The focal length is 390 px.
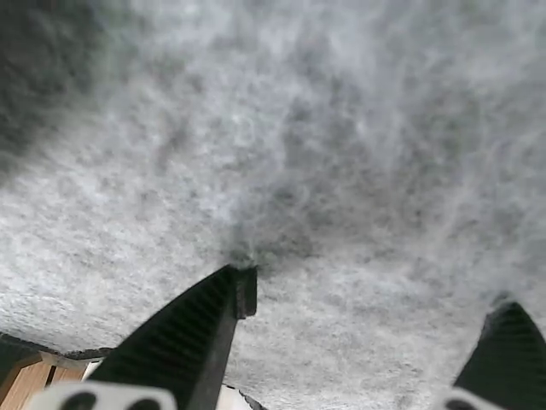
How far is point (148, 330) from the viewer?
9.2 cm

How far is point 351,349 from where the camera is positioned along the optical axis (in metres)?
0.157

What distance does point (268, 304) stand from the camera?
0.142m

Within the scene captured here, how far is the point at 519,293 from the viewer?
104 millimetres

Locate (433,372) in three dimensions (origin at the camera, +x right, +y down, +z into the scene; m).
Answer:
(0.066, 0.069, 0.156)

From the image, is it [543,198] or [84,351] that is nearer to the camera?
[543,198]

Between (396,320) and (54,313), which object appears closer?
(396,320)

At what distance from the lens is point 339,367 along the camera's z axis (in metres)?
0.175

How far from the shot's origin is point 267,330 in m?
0.160

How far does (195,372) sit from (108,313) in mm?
114

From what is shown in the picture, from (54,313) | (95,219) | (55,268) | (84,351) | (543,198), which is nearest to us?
(543,198)

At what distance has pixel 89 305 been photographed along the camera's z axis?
17.8 cm

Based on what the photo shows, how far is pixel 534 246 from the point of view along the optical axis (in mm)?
89

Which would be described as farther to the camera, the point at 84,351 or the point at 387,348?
the point at 84,351

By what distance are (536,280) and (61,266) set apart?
0.525ft

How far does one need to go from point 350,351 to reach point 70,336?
0.545 ft

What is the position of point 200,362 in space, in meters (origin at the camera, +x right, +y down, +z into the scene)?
(-0.015, 0.036, 0.088)

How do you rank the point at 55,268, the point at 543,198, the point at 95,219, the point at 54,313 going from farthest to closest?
the point at 54,313 → the point at 55,268 → the point at 95,219 → the point at 543,198

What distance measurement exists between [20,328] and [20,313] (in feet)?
0.109

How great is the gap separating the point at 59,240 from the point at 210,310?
69mm

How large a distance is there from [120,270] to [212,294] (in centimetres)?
5.4

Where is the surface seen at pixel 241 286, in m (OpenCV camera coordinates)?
(-0.008, 0.026, 0.120)

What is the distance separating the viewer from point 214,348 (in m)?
0.094
